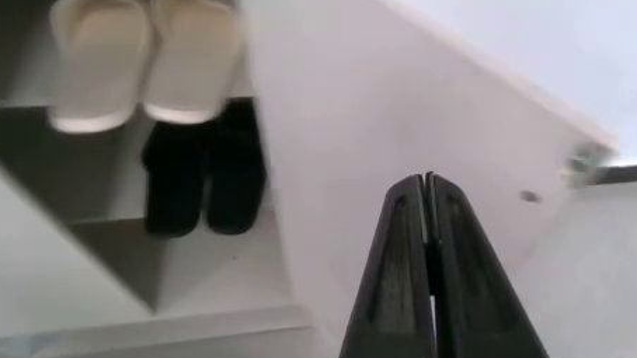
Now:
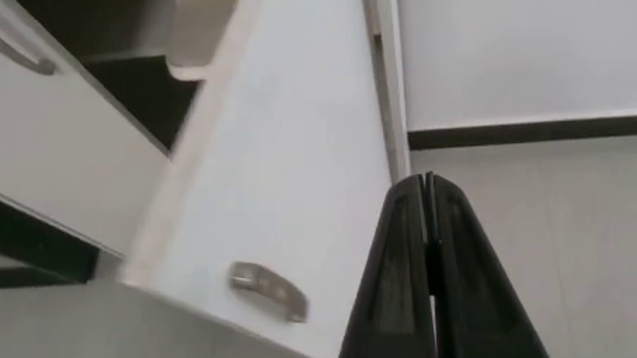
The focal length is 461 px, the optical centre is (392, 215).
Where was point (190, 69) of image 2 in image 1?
[86, 120]
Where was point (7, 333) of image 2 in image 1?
out of view
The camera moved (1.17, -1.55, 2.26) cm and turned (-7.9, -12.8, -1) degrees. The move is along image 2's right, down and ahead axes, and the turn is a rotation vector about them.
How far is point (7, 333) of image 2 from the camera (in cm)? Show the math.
Match in image 1: out of view, so can't triangulate
Depth ≈ 113.0 cm
